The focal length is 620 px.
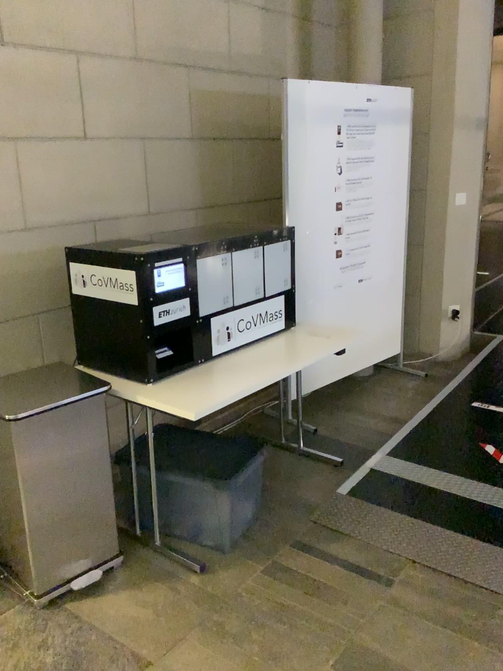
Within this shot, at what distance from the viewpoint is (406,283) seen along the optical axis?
457 centimetres

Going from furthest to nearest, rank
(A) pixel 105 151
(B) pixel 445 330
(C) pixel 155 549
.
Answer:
(B) pixel 445 330 → (A) pixel 105 151 → (C) pixel 155 549

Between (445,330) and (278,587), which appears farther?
(445,330)

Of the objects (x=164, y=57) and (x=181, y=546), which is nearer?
(x=181, y=546)

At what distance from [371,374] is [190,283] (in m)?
2.24

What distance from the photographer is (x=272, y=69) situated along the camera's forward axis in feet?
13.6

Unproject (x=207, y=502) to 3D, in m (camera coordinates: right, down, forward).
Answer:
(-0.18, 0.68, 2.54)

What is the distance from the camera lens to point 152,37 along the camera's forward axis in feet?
10.7

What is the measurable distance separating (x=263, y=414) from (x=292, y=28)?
103 inches

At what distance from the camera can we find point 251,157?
4138mm

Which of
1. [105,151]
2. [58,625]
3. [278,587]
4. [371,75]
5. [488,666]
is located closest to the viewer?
[488,666]

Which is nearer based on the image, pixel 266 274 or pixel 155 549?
pixel 155 549

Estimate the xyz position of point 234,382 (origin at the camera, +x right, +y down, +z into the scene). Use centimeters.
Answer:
(-7, 18, 242)

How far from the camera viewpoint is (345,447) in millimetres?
3405

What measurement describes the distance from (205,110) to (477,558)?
277cm

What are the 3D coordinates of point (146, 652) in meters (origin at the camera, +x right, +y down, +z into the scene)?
(-0.34, 1.03, 2.03)

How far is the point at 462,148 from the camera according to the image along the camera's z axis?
4.34 m

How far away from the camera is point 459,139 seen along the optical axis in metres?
4.31

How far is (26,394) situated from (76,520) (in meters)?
0.76

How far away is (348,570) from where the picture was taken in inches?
95.0

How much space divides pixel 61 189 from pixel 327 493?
6.29ft

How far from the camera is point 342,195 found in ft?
12.3

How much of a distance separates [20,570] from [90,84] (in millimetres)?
2206
